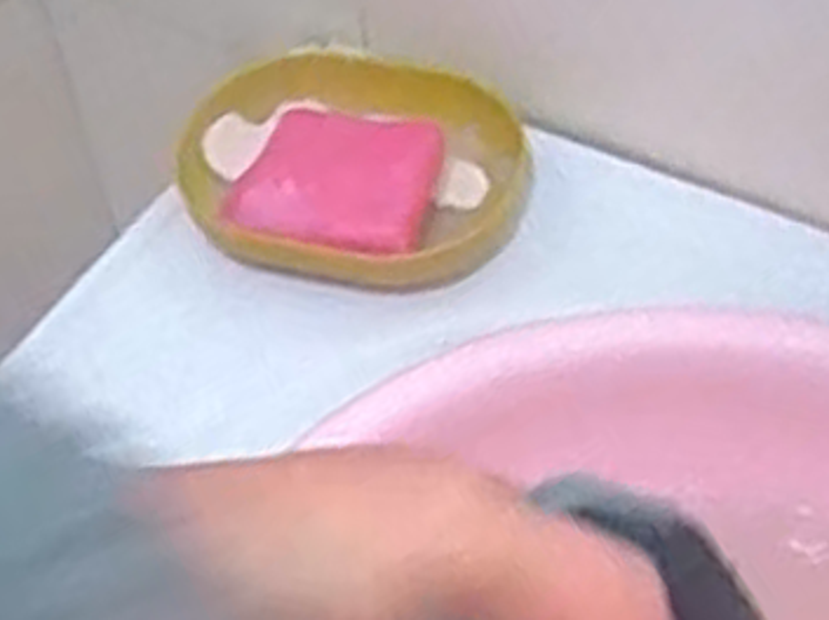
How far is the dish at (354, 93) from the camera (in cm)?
62.7
